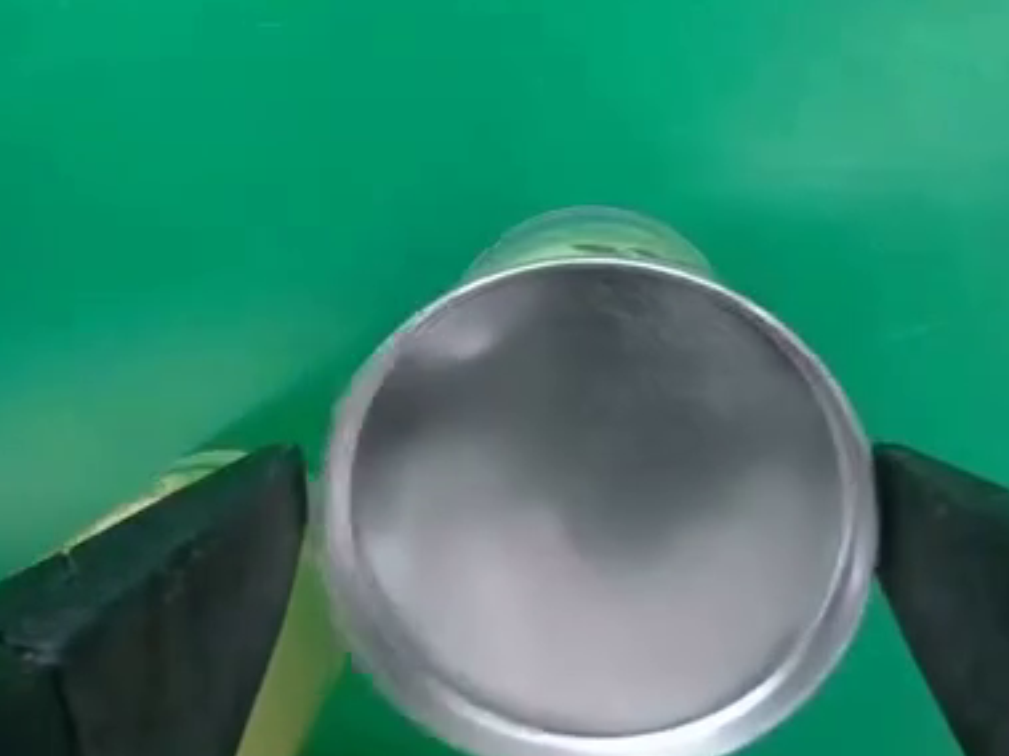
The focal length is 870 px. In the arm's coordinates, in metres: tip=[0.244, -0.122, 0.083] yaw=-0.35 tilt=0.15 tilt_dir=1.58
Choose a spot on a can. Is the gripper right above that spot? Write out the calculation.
Can: at (597, 456)
Spot straight below the gripper: (587, 480)
Error right in the image ≈ 0.002 m
Error up in the image ≈ 0.004 m
Image right, in the arm's axes = (cos(yaw), sin(yaw)) = (cos(-0.35), sin(-0.35)) = (0.939, -0.343)
Image up, in the arm's axes = (-sin(yaw), cos(yaw)) = (0.343, 0.939)
Move = error right × image right + error up × image up = 0.002 × (0.939, -0.343) + 0.004 × (0.343, 0.939) = (0.003, 0.003) m
Target = tip + move = (0.244, -0.122) + (0.003, 0.003) = (0.247, -0.119) m
Distance to move = √(0.003² + 0.003²) = 0.004 m
Lined up (within 0.02 m)? 0.004 < 0.02, so yes
